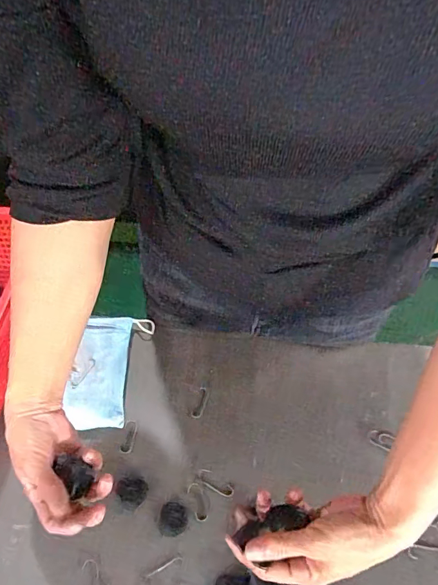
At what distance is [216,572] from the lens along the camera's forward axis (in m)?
0.396

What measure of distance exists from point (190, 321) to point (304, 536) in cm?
28.6

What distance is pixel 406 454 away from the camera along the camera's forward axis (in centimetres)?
33.0

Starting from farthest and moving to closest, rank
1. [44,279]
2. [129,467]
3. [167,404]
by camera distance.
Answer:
1. [167,404]
2. [129,467]
3. [44,279]

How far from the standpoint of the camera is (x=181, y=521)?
1.408 ft

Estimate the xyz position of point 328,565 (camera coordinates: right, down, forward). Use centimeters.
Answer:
(8.5, 21.4, 32.5)

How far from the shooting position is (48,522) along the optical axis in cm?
33.8

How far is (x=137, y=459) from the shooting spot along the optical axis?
476 millimetres

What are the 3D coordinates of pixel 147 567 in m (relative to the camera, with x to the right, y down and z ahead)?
(-0.071, 0.277, 0.395)

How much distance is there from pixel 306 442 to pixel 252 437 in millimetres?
62

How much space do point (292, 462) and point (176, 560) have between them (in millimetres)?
169

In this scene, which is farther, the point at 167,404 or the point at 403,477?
the point at 167,404

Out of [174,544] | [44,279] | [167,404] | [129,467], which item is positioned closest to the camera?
[44,279]

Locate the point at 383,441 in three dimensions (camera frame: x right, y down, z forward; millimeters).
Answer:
(184, 174, 507)

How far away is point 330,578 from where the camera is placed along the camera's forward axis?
326mm

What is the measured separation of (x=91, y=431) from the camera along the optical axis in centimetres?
48.7

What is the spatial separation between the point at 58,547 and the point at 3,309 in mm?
262

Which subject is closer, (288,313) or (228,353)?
(288,313)

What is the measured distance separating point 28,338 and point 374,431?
39.5cm

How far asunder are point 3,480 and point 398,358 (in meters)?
0.499

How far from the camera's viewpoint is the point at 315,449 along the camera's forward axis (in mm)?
500

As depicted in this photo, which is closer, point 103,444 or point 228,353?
point 103,444

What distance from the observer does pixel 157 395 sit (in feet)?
1.775
